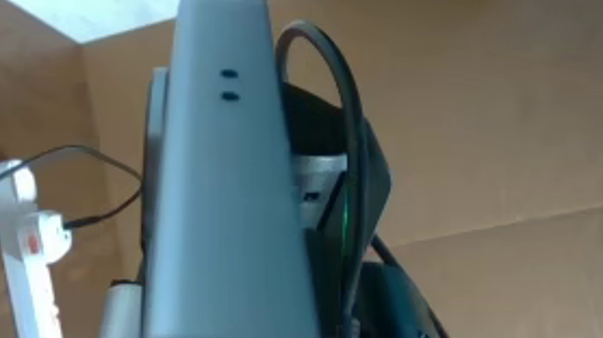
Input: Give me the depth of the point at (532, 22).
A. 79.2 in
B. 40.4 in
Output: B. 40.4 in
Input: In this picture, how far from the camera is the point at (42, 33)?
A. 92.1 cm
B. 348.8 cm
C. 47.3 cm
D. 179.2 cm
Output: A. 92.1 cm
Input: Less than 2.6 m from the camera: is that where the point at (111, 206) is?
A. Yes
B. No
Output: A. Yes
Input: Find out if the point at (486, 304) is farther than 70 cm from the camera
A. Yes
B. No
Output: A. Yes
